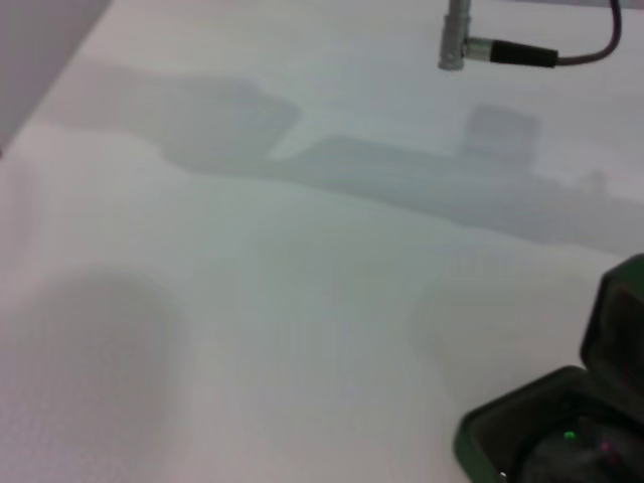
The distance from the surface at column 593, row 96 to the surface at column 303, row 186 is 10.4 inches.
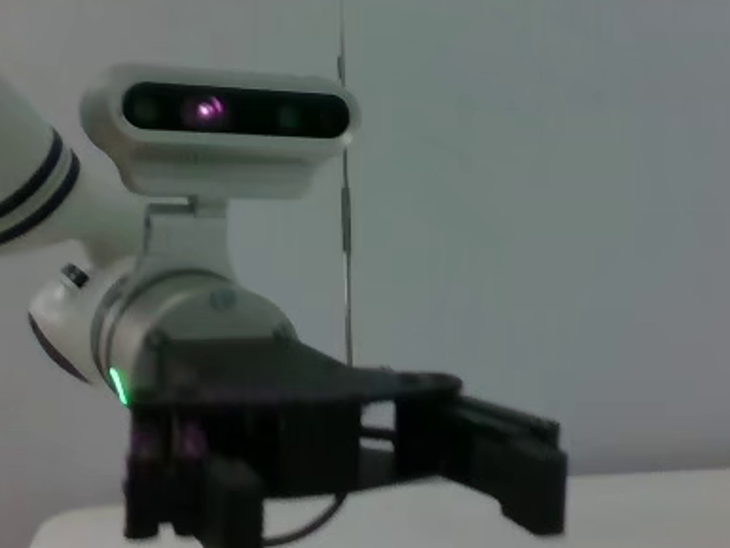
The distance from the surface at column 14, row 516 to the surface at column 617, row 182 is 17.7 inches.
